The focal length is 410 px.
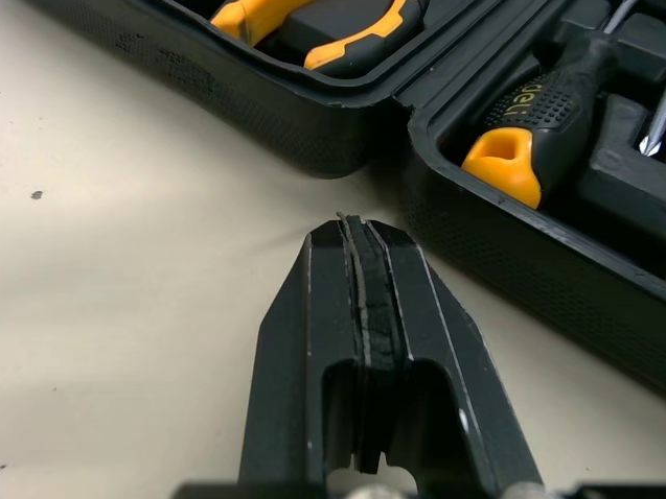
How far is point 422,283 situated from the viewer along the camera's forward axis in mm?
65

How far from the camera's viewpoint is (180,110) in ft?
0.434

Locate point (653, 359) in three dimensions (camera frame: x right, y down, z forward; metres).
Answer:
(0.071, 0.024, 0.089)

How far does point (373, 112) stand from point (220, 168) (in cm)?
5.0

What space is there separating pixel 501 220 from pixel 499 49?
65 millimetres

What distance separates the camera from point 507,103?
11.5 cm

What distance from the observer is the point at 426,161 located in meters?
0.092

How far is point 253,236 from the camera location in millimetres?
112

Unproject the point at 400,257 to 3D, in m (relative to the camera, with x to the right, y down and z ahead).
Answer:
(0.012, 0.001, 0.070)

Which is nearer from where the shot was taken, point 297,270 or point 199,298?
point 297,270

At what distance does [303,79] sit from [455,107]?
4.0 cm

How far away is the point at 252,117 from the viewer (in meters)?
0.116

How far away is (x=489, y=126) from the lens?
0.365 feet

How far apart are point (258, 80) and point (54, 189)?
0.070m

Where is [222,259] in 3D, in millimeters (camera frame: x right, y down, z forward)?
(-30, 2, 109)

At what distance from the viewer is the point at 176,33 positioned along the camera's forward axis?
110 mm

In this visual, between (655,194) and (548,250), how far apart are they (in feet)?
0.114

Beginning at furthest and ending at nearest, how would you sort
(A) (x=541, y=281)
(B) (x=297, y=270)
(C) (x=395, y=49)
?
1. (C) (x=395, y=49)
2. (A) (x=541, y=281)
3. (B) (x=297, y=270)

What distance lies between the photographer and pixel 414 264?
0.226ft

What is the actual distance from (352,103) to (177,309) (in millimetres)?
68

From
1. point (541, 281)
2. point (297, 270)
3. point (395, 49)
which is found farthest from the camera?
point (395, 49)

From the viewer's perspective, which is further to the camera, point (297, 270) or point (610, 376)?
point (610, 376)
